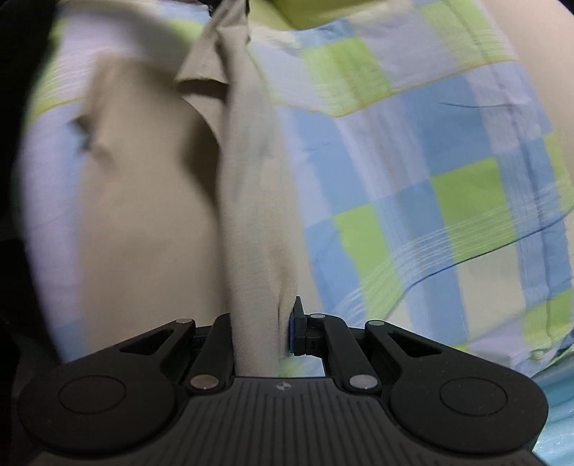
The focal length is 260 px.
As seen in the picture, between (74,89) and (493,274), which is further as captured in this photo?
(493,274)

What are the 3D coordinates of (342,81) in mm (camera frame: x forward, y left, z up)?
(507, -122, 341)

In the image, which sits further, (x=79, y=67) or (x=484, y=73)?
(x=484, y=73)

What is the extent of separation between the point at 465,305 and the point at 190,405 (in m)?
0.59

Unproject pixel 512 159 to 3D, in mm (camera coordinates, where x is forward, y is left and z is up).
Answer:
(382, -438, 161)

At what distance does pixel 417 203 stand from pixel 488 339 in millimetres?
335

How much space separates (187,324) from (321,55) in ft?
2.03

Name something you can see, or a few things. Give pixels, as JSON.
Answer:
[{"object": "beige garment", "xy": [250, 200]}]

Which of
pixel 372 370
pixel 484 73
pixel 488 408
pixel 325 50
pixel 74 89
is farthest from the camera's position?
pixel 325 50

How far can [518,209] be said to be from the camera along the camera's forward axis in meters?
0.40

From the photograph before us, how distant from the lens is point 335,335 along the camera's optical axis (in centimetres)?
8.4

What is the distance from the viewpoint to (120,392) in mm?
48

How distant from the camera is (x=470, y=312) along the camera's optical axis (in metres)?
0.47

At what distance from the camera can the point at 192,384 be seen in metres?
0.06

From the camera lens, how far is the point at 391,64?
1.466ft

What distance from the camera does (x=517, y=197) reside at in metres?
0.39

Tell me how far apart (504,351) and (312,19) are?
921 millimetres

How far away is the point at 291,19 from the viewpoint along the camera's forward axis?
22.84 inches
